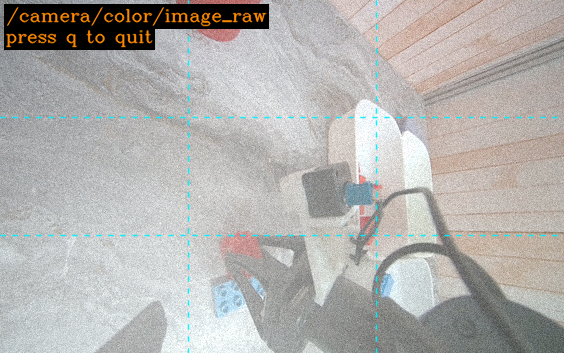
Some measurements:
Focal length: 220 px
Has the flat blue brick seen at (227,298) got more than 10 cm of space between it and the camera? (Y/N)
Y
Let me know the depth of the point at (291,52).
36.8 cm
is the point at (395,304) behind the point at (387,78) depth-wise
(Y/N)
N
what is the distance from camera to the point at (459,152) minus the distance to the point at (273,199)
45.9 cm
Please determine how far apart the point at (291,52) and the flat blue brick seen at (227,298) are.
35.3 cm
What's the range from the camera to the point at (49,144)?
16.1 cm
